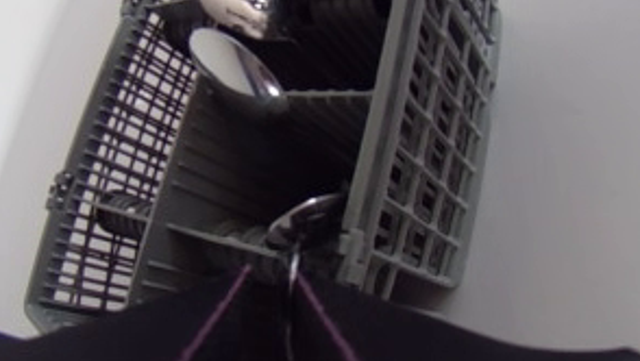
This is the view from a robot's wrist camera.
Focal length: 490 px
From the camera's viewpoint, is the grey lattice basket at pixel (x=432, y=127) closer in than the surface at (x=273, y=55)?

Yes

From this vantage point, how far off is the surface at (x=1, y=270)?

It's 45cm away.

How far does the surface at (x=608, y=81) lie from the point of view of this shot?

Roughly 20cm from the viewpoint.

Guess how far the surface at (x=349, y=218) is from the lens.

Maybe 12cm.

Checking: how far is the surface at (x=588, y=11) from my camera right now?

Its depth is about 22cm.

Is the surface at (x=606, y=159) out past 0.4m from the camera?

No

